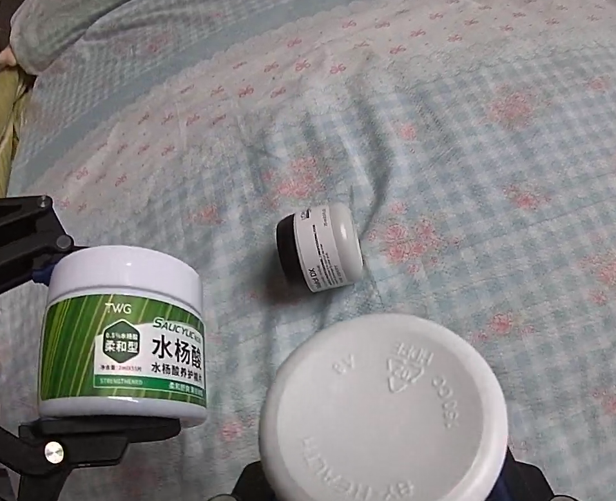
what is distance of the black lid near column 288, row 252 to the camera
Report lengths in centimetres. 25.0 centimetres.
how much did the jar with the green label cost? I can't tell the price of that jar from the photo.
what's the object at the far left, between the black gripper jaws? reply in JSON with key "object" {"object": "white plastic jar with a green label"}
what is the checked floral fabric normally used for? covering a bed
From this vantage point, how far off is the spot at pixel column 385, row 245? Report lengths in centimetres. 27.5 centimetres.
